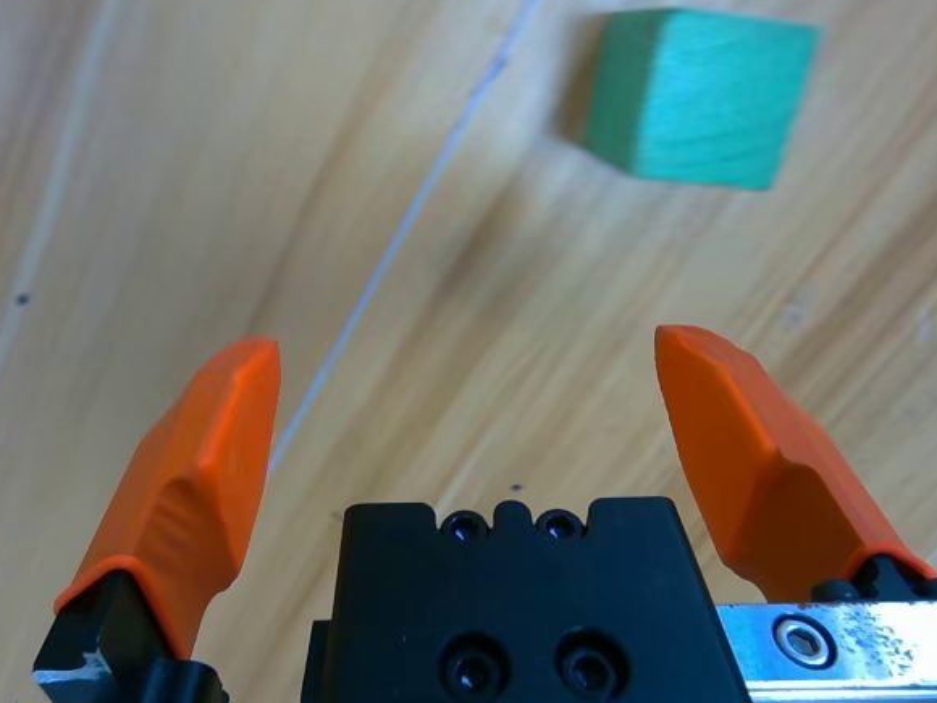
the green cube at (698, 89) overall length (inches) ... 2.2
